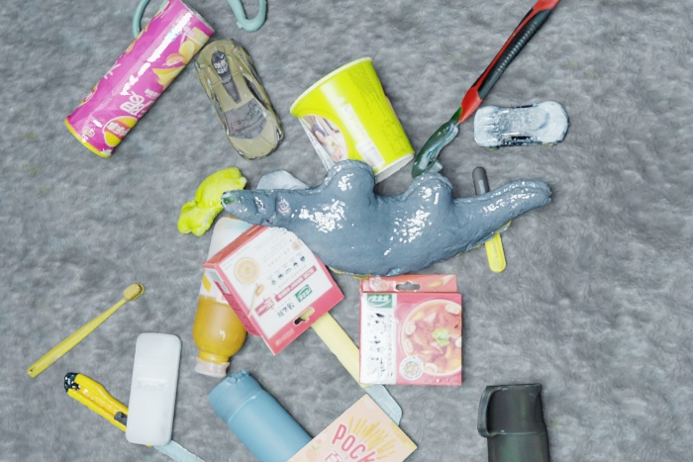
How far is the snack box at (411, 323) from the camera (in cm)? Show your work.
Edges: (411, 274), (411, 385)
Actual size across the line of sight: about 12.4 cm
Size in pixels = 385 - 274 = 111 px
Focal length: about 910 px
Depth = focal length * actual size / size in pixels = 910 * 12.4 / 111 = 101.7 cm
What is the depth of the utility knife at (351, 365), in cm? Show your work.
Edges: (318, 318), (401, 419)
Actual size across the line of sight: about 15.2 cm
Size in pixels = sqrt((401 - 318)^2 + (419 - 318)^2) = 131 px
Depth = focal length * actual size / size in pixels = 910 * 15.2 / 131 = 105.6 cm
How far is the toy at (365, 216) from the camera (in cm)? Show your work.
Edges: (222, 202), (549, 189)
Actual size across the line of sight: about 36.1 cm
Size in pixels = sqrt((549 - 222)^2 + (202 - 189)^2) = 327 px
Depth = focal length * actual size / size in pixels = 910 * 36.1 / 327 = 100.5 cm
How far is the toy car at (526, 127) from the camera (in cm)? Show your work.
Edges: (473, 127), (569, 121)
Actual size across the line of sight: about 10.8 cm
Size in pixels = sqrt((569 - 473)^2 + (127 - 121)^2) = 96 px
Depth = focal length * actual size / size in pixels = 910 * 10.8 / 96 = 102.4 cm
